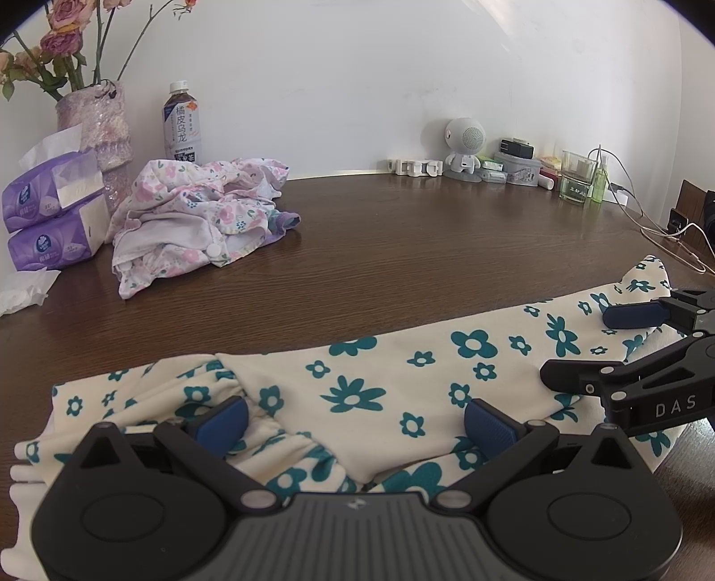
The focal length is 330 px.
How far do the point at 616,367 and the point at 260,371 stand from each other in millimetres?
180

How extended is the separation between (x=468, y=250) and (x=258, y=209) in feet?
0.727

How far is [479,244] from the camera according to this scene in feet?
1.116

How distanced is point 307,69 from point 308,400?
1.916ft

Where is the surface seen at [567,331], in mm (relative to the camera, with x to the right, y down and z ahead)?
(148, 6, 200)

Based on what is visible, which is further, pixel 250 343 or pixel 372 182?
pixel 372 182

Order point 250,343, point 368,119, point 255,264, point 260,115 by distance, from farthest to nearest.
point 368,119 > point 260,115 > point 255,264 > point 250,343

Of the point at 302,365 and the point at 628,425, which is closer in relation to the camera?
the point at 628,425

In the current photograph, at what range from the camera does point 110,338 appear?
7.97 inches

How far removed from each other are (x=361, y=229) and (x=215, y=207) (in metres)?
0.159

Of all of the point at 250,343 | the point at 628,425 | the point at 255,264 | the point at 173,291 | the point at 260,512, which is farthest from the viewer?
the point at 255,264

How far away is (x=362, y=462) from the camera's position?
0.385ft

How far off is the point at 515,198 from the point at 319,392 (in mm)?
541

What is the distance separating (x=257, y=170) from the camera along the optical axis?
0.350m

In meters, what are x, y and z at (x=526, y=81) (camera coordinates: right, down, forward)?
(0.406, -0.579, 0.557)

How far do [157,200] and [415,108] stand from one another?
0.526 meters

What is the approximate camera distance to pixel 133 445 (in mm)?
74

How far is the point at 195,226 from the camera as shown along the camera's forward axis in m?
0.285

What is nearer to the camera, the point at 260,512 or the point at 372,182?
the point at 260,512

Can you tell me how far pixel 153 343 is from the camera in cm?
20.1

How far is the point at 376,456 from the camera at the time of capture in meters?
0.120

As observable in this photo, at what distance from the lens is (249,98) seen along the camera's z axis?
0.462 m

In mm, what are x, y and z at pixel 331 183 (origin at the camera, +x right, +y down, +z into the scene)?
(-43, -239, 531)
